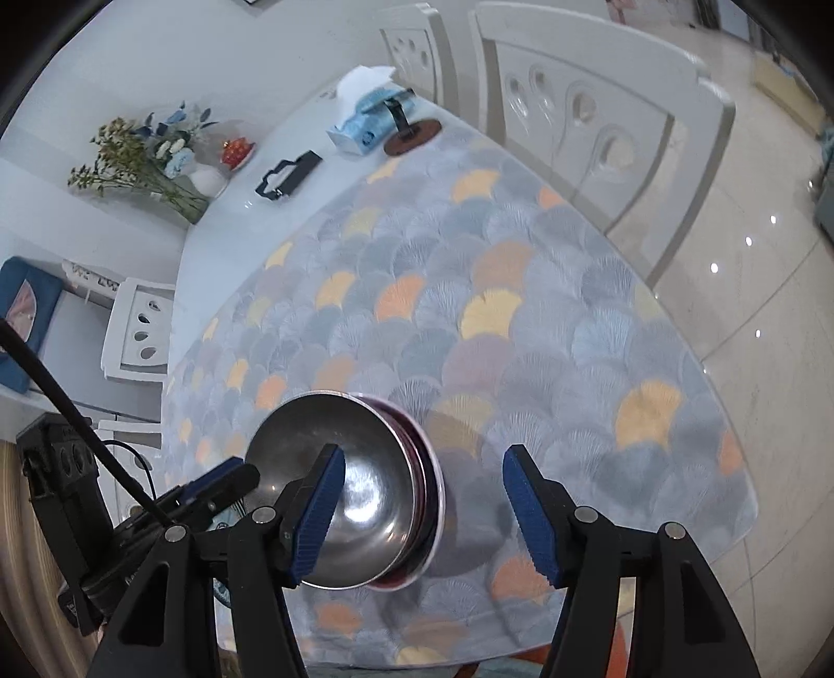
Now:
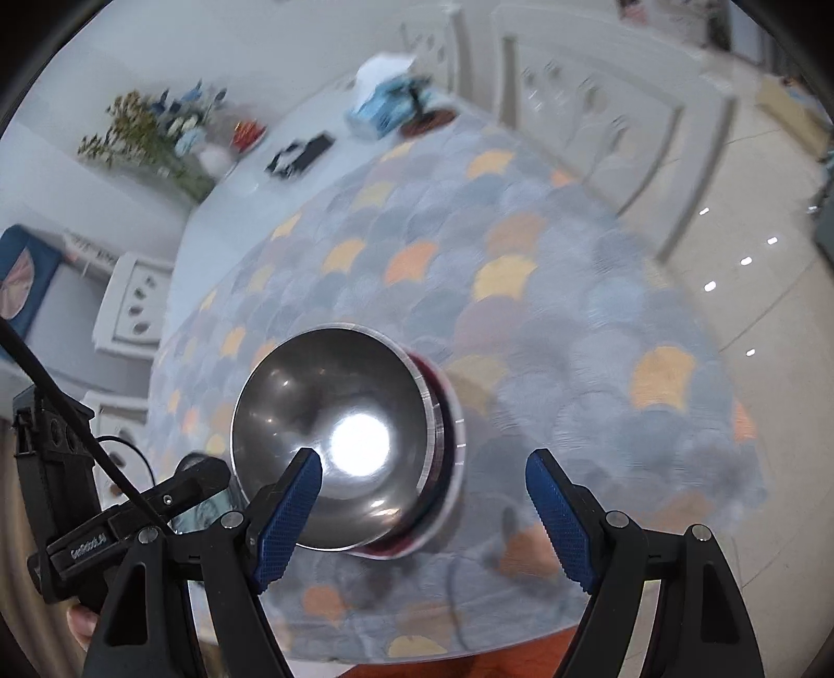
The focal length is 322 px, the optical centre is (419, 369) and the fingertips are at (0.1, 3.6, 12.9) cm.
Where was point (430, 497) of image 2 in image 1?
[425, 532]
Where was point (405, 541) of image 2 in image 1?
[403, 574]
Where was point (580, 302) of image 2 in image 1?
[568, 338]
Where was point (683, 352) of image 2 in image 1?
[671, 387]
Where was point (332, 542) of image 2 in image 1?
[338, 580]
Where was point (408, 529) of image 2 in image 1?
[406, 562]
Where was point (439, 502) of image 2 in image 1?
[432, 537]
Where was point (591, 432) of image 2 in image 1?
[576, 469]
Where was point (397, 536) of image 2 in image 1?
[396, 570]
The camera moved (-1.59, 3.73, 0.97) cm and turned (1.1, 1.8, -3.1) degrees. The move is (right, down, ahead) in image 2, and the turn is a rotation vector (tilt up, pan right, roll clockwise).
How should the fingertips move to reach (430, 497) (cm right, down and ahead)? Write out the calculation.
Same point in image 1: (425, 532)
Lens distortion: too large to triangulate
Estimated depth: about 14.9 cm
Right of the camera: about 0.5 cm
Down from the camera: about 6.2 cm
From the fingertips = (right, down, depth) - fingertips = (0.5, 6.2, 14.9) - (0.1, 3.6, 12.9) = (0.4, 2.6, 2.0) cm
Between the fingers? no
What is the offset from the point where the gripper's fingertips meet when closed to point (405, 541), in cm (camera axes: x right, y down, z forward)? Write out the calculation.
Same point in image 1: (403, 574)
Lens distortion: too large to triangulate
Estimated depth: about 15.1 cm
Right of the camera: about -0.8 cm
Down from the camera: about 9.0 cm
From the fingertips = (right, down, depth) - fingertips = (-0.8, 9.0, 15.1) - (0.1, 3.6, 12.9) = (-0.9, 5.4, 2.2) cm
Between the fingers? no
